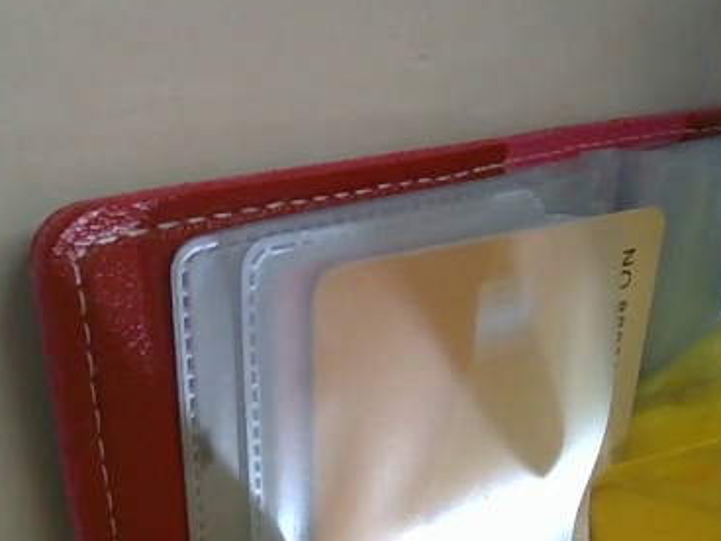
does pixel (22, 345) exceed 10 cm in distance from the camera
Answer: No
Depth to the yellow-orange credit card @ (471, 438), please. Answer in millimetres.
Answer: 101 mm
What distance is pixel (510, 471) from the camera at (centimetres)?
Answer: 10.8 cm
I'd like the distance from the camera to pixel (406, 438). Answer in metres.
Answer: 0.095 m
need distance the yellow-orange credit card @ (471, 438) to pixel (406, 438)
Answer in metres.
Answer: 0.011 m
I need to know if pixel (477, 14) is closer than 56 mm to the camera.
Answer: No
